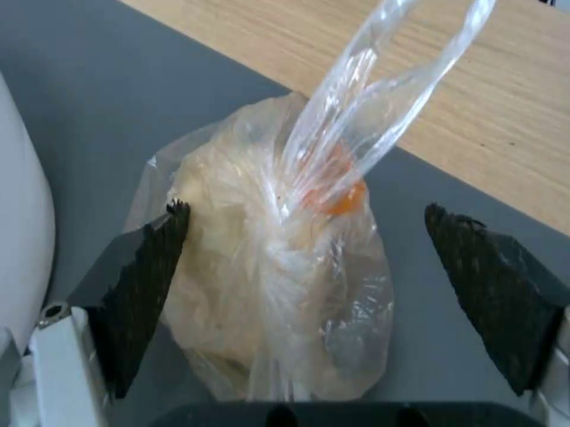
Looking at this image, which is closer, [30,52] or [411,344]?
[411,344]

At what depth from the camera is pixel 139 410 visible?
119mm

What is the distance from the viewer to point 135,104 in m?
0.187

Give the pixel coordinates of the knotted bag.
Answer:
(267, 279)

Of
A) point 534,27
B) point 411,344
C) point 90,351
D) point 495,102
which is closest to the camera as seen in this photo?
point 90,351

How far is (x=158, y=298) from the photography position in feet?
0.325

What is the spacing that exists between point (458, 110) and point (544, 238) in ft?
0.281

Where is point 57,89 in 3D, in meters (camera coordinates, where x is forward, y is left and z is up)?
(0.188, 0.151, 0.062)

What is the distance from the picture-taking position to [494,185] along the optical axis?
0.185 meters

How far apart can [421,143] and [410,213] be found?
49mm

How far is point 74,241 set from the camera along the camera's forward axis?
5.73 inches

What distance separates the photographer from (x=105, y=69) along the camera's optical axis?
0.200 metres

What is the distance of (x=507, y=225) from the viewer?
0.558 ft

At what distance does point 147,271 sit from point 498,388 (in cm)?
15.4

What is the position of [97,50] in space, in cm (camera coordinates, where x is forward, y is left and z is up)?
(20.7, 13.6, 8.9)

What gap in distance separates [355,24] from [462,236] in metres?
0.199

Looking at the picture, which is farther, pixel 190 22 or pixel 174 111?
pixel 190 22

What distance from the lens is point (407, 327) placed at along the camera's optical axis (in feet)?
0.460
